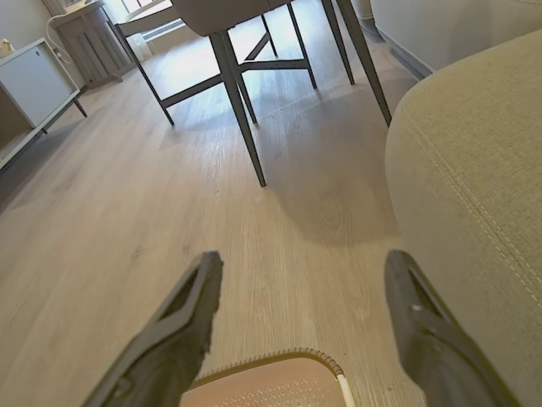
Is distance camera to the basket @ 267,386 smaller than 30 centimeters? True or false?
false
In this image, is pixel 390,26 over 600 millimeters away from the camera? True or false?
true
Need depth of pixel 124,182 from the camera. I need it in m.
1.617 meters
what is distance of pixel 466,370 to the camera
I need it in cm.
6.8 centimeters
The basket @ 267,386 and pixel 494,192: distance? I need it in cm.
38.0 centimeters
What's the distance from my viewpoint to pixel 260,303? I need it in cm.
81.4 centimeters
